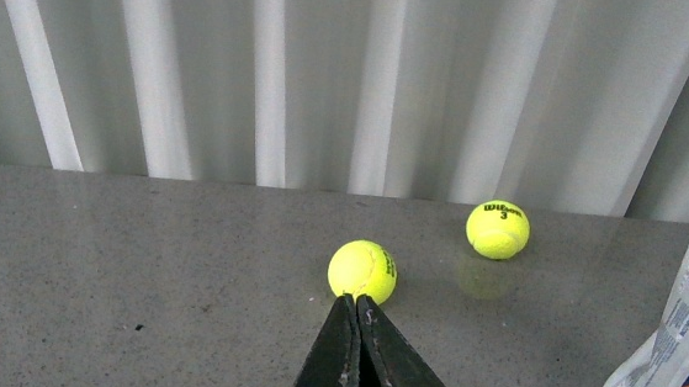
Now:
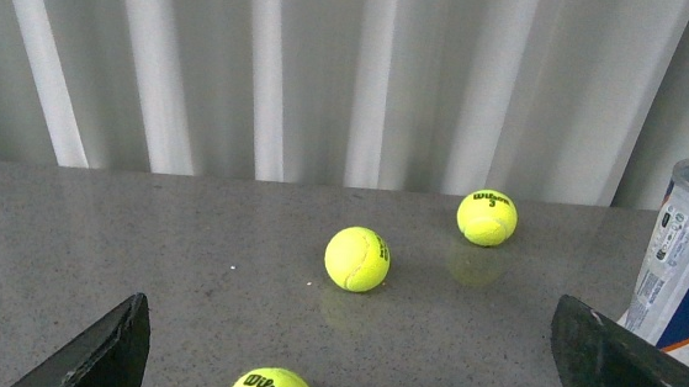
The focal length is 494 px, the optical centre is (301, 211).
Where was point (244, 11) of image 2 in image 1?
[246, 11]
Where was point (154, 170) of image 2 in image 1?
[151, 174]
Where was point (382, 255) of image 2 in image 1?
[389, 271]
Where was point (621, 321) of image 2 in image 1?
[644, 349]
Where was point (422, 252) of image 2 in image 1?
[429, 264]
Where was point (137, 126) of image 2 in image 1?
[134, 128]
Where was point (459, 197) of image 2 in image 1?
[468, 206]
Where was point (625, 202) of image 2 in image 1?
[641, 213]
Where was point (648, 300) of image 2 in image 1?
[679, 331]
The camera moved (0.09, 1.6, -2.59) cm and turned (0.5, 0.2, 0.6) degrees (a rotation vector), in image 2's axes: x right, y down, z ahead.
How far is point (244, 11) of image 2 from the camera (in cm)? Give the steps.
In image 1: (246, 11)
Lens distortion: small
Without the rotation = (246, 11) rotated by (-0.5, -0.2, -0.6) degrees = (242, 17)
Parallax in y = 17 - 11 = 6 px, too small to triangulate
Depth ≈ 60.4 cm
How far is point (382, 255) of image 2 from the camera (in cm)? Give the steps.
In image 1: (389, 271)
Lens distortion: small
Without the rotation = (389, 271) rotated by (-0.5, -0.2, -0.6) degrees = (388, 274)
Parallax in y = 274 - 255 = 19 px
Pixels from centre = 274 - 211 = 63 px
Depth = (focal length * move down - pixels from centre * move ahead) / parallax = (494 * 1.6 - 63 * (-2.59)) / 19 = (790.4 - (-163.17)) / 19 = 953.57 / 19 = 50.2 cm
